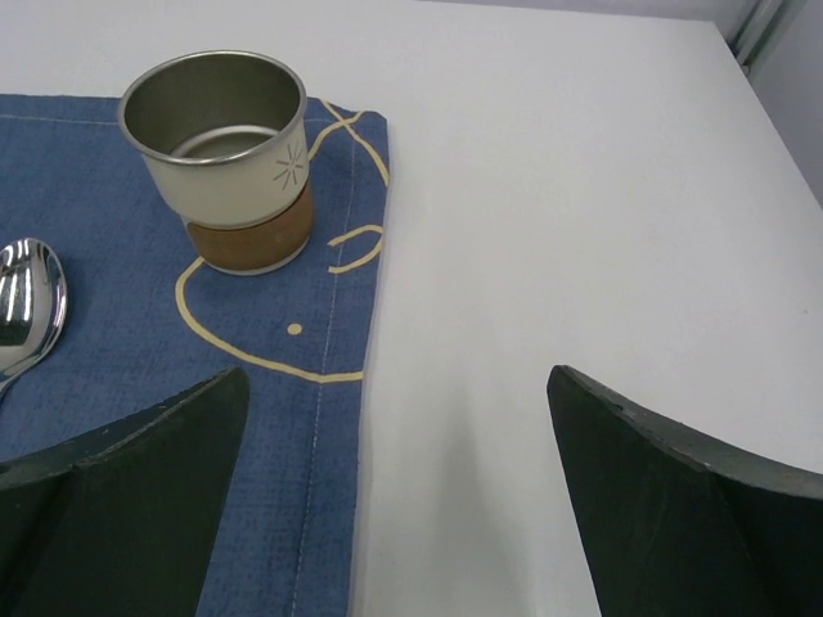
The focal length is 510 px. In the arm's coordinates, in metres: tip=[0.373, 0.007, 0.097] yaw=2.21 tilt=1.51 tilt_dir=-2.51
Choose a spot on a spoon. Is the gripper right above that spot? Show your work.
Spoon: at (28, 302)
Spot straight below the gripper: (393, 471)
Error right in the image ≈ -0.168 m
Error up in the image ≈ 0.067 m
Image right, in the arm's axes = (cos(yaw), sin(yaw)) = (cos(2.21), sin(2.21)) = (-0.597, 0.803)
Image up, in the arm's axes = (-sin(yaw), cos(yaw)) = (-0.803, -0.597)
Move = error right * image right + error up * image up = -0.168 * (-0.597, 0.803) + 0.067 * (-0.803, -0.597) = (0.046, -0.175) m
New position = tip + move = (0.373, 0.007) + (0.046, -0.175) = (0.419, -0.168) m
Distance to move = sqrt(0.046^2 + (-0.175)^2) = 0.181 m
Lined up (within 0.02 m)? 0.181 >= 0.02, so no
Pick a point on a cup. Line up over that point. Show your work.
Cup: at (225, 143)
Spot straight below the gripper: (393, 471)
Error right in the image ≈ -0.090 m
Error up in the image ≈ 0.150 m
Image right, in the arm's axes = (cos(yaw), sin(yaw)) = (cos(2.21), sin(2.21)) = (-0.597, 0.803)
Image up, in the arm's axes = (-sin(yaw), cos(yaw)) = (-0.803, -0.597)
Move = error right * image right + error up * image up = -0.090 * (-0.597, 0.803) + 0.150 * (-0.803, -0.597) = (-0.067, -0.162) m
New position = tip + move = (0.373, 0.007) + (-0.067, -0.162) = (0.306, -0.155) m
Distance to move = sqrt((-0.067)^2 + (-0.162)^2) = 0.175 m
Already lined up (within 0.02 m)? 0.175 >= 0.02, so no
